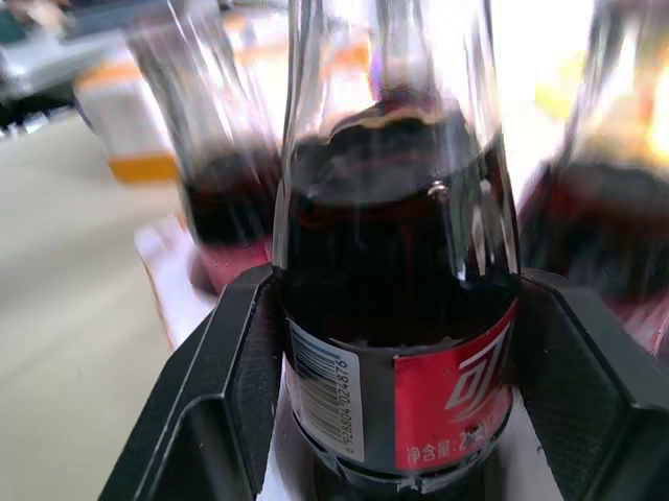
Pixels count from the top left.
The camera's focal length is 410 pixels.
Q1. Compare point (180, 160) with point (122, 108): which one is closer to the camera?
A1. Point (180, 160)

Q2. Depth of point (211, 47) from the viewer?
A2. About 13.3 cm

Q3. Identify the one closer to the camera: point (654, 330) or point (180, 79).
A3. Point (654, 330)

